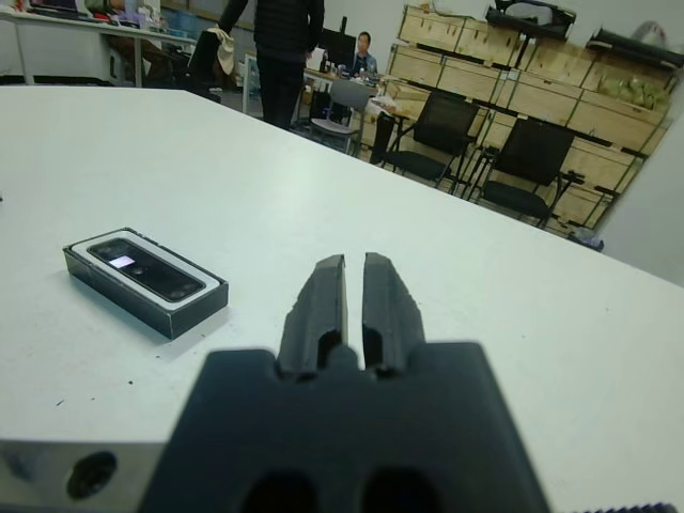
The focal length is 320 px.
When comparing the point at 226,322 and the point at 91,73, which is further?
the point at 91,73

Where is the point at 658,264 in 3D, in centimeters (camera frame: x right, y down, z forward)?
(200.1, -6.4, 203.5)

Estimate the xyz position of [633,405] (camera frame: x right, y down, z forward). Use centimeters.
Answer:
(23.3, 10.9, 25.8)

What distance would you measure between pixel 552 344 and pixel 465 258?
0.149 m

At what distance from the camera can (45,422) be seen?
0.484ft

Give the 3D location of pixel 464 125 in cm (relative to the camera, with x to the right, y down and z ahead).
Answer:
(84.7, -113.1, 240.8)

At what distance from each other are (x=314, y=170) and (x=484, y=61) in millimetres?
2617

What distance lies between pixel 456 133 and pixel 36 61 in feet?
12.466

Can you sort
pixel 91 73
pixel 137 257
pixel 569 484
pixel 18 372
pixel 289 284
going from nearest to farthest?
1. pixel 18 372
2. pixel 569 484
3. pixel 137 257
4. pixel 289 284
5. pixel 91 73

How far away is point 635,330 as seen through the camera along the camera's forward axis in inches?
14.30

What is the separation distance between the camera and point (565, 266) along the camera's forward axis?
471mm

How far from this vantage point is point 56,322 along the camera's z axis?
0.637 feet

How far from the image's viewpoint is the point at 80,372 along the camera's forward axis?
173 mm

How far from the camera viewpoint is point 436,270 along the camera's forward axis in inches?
14.40

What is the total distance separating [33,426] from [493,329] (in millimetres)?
323

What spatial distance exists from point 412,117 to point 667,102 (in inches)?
67.17

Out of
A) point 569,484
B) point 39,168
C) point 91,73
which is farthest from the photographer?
point 91,73

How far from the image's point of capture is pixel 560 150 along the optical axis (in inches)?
83.08

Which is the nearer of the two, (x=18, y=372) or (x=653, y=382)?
(x=18, y=372)

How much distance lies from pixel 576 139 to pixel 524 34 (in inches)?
33.87

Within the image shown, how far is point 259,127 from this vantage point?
71.5 cm

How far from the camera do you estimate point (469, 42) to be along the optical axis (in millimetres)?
2466

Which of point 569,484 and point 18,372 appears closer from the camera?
point 18,372
